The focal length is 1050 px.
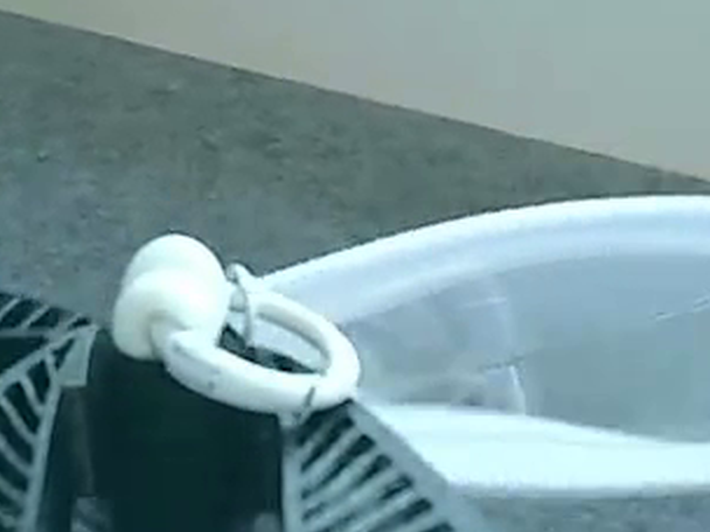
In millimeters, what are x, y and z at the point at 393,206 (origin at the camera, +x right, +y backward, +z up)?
(17, -468, 26)

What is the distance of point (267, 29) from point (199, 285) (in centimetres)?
45.2

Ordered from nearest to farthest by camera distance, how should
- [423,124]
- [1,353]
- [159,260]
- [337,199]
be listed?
[159,260] → [1,353] → [337,199] → [423,124]

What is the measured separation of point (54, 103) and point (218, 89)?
85mm

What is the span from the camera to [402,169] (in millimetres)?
494

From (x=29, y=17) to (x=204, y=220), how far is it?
0.230 m

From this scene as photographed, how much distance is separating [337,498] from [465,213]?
14.87 inches

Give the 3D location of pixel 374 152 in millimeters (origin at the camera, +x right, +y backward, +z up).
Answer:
(10, -503, 54)

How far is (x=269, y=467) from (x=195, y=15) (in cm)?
47.5

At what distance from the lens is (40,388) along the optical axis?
117 mm

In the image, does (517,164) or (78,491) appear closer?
(78,491)

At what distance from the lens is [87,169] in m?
0.474

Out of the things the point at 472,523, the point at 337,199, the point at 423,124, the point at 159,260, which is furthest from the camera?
the point at 423,124

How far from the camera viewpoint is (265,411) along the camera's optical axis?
11.0 centimetres

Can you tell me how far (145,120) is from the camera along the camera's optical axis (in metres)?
0.512

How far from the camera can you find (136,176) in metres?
0.471

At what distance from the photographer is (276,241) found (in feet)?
1.444

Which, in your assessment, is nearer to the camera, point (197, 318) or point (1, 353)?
point (197, 318)

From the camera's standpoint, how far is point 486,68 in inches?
20.18

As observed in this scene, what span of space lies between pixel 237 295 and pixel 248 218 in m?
0.337

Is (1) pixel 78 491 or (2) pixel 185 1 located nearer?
(1) pixel 78 491

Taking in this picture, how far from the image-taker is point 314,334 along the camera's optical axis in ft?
0.395

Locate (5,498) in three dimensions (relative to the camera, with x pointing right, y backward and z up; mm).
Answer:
(-32, -97, -21)
